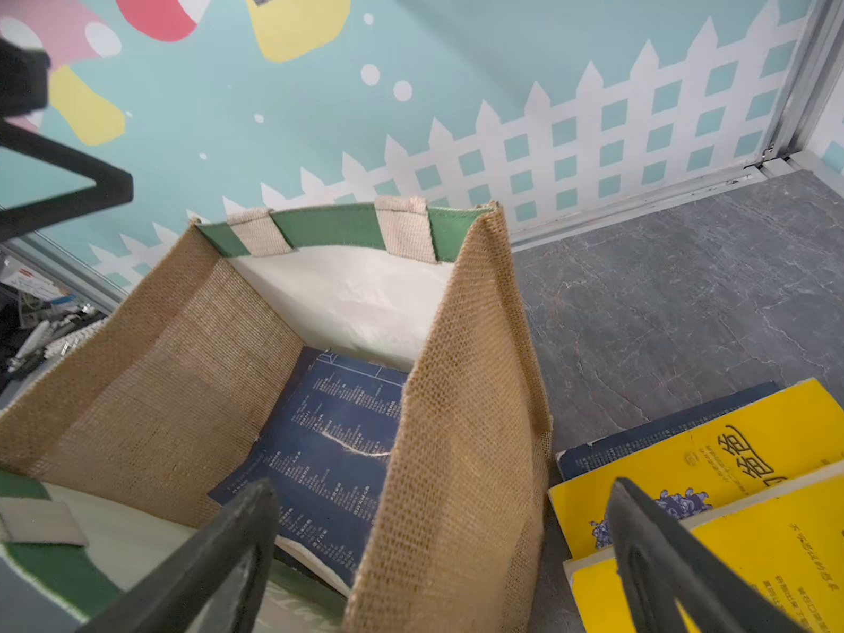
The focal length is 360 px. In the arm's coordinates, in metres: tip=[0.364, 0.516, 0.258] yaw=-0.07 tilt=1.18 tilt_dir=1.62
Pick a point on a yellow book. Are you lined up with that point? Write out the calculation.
Yellow book: pixel (793, 432)
Going straight down, the gripper lands at: (505, 565)
Gap right in the picture ≈ 0.194 m
Gap up in the picture ≈ 0.075 m
Picture right, in the arm's axes = (cos(yaw), sin(yaw)) = (cos(-0.07), sin(-0.07)) = (0.998, -0.070)
Picture up, in the arm's axes = (-sin(yaw), cos(yaw)) = (0.070, 0.998)
Move = gap right · picture right + gap up · picture up = 0.194 · (0.998, -0.070) + 0.075 · (0.070, 0.998) = (0.199, 0.061) m
Target = tip + move = (0.364, 0.516) + (0.199, 0.061) = (0.563, 0.577) m
Length of the move = √(0.199² + 0.061²) = 0.208 m
Lined up (within 0.02 m)? 0.208 ≥ 0.02, so no
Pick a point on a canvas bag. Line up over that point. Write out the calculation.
Canvas bag: pixel (138, 424)
Going straight down, the gripper lands at: (505, 565)
Gap right in the picture ≈ -0.225 m
Gap up in the picture ≈ 0.069 m
Picture right, in the arm's axes = (cos(yaw), sin(yaw)) = (cos(-0.07), sin(-0.07)) = (0.998, -0.070)
Picture up, in the arm's axes = (-sin(yaw), cos(yaw)) = (0.070, 0.998)
Move = gap right · picture right + gap up · picture up = -0.225 · (0.998, -0.070) + 0.069 · (0.070, 0.998) = (-0.220, 0.085) m
Target = tip + move = (0.364, 0.516) + (-0.220, 0.085) = (0.144, 0.601) m
Length of the move = √((-0.220)² + 0.085²) = 0.236 m
Lined up to begin with (within 0.02 m)? 0.236 ≥ 0.02, so no
